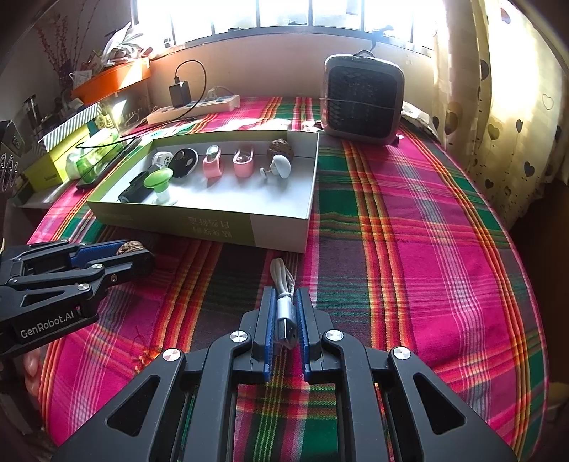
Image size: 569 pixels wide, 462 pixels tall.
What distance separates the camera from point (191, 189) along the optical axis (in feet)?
0.734

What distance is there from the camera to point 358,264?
156mm

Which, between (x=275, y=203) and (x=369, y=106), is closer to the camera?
(x=275, y=203)

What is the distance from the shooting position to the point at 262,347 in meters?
0.075

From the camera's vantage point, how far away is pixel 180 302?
13.9 centimetres

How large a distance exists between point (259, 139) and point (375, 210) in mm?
159

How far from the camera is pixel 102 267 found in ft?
0.312

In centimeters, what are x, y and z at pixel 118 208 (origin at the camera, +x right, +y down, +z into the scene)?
(-15.5, -2.8, 16.4)

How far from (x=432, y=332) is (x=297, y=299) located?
101 mm

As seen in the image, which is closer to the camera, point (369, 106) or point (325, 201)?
point (325, 201)

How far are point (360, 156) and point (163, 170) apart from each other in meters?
0.240

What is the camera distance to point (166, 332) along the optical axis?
0.123 meters

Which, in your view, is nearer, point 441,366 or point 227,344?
point 227,344

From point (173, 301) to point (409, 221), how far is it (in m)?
0.214

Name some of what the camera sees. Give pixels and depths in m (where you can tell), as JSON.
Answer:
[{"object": "grey heater", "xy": [362, 101], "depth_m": 0.240}, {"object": "coiled grey USB cable", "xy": [284, 305]}]

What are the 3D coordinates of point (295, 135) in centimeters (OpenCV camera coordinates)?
(1.5, -12.0, 23.5)

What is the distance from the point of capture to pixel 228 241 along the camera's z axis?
0.168 m

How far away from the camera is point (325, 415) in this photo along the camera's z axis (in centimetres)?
9.0
